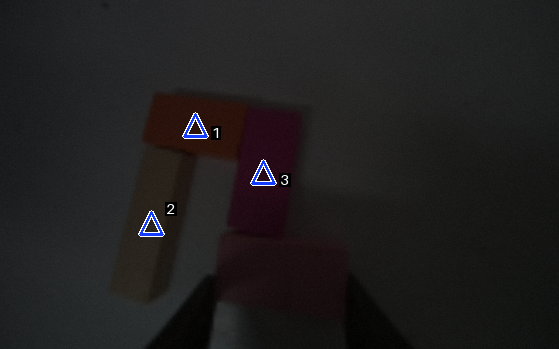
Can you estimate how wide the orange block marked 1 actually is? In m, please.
About 0.030 m.
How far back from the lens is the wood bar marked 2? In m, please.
Maybe 0.105 m.
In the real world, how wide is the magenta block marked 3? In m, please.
Somewhere near 0.029 m.
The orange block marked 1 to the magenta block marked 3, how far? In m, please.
Around 0.046 m.
